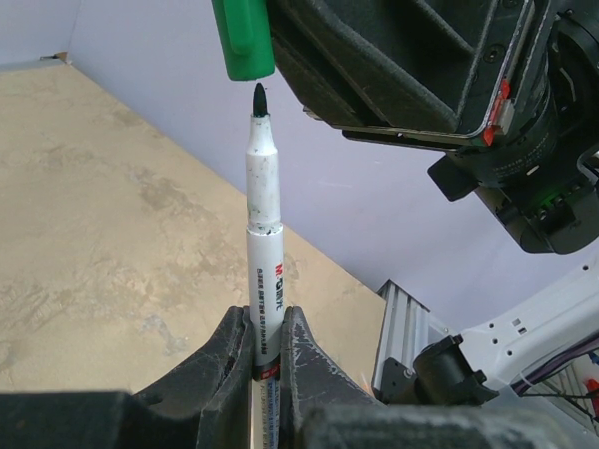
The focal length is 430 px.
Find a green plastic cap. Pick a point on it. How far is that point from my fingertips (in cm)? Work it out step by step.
Where the fingertips would meet: at (271, 314), depth ~ 14.8 cm
Green plastic cap: at (235, 25), depth ~ 8.9 cm
Forward = object depth - fingertip depth = 8.9 - 14.8 = -5.9 cm
Right of the fingertips ~ -0.5 cm
Down from the fingertips ~ -6.9 cm
Distance = sqrt(forward**2 + right**2 + down**2) = sqrt((-5.9)**2 + (-0.5)**2 + (-6.9)**2) = 9.1 cm
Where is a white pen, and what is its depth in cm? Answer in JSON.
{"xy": [264, 229], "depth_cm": 11.0}
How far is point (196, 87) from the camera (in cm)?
74.0
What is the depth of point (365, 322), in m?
0.695
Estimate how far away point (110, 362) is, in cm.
41.4
